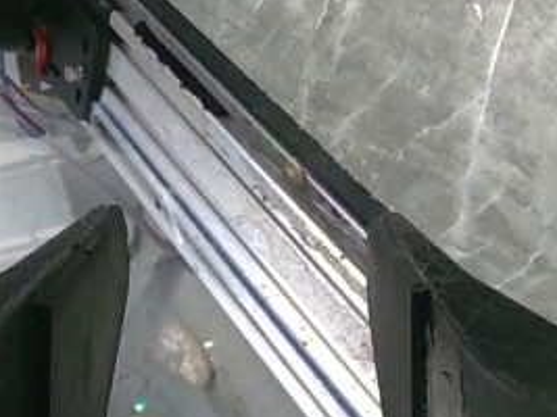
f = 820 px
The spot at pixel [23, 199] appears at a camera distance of 66.8 cm.
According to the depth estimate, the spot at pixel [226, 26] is 38.3 cm from the camera.
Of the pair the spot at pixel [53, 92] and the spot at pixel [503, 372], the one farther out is the spot at pixel [53, 92].
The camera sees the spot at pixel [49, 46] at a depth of 52.0 cm.
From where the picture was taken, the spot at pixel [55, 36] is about 51.1 cm away.
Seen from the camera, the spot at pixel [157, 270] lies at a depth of 50.8 cm.
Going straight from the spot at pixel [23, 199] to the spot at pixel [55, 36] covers 19.8 cm.
